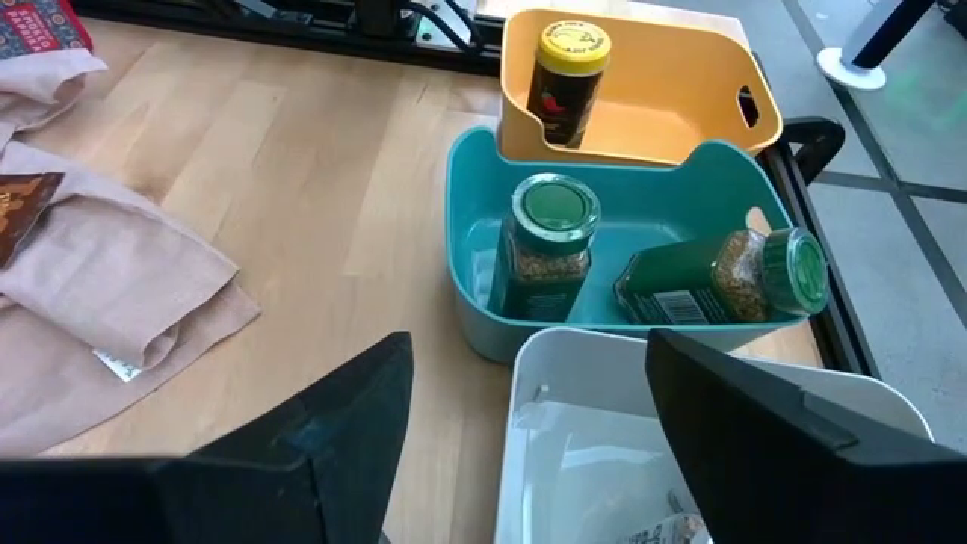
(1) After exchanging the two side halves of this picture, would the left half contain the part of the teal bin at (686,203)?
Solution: yes
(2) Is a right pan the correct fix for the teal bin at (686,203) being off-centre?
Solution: yes
